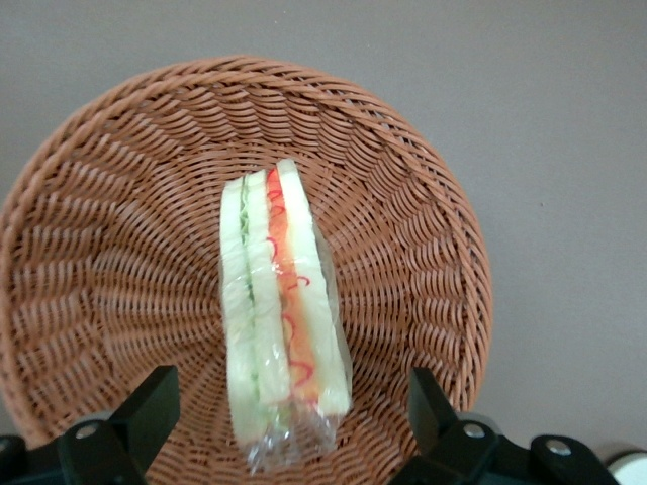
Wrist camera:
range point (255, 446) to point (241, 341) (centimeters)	4.2
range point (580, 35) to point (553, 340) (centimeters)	21.7
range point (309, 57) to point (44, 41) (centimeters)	17.9
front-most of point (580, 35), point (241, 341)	point (241, 341)
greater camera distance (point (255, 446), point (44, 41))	point (44, 41)
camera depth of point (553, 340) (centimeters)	28.9
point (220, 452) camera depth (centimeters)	27.4
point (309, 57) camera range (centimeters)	26.8
